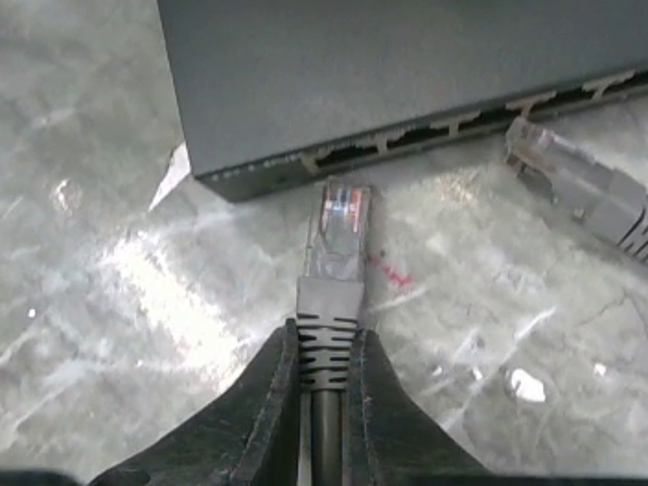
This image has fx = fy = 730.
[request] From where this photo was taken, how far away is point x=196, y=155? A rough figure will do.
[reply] about 14 centimetres
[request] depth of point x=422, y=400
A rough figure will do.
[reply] about 15 centimetres
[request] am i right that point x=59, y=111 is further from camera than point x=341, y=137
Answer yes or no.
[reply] yes
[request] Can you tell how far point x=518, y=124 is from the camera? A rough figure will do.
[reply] about 14 centimetres
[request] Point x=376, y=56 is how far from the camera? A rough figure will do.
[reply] about 14 centimetres
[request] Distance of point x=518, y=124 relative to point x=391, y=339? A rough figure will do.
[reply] about 5 centimetres
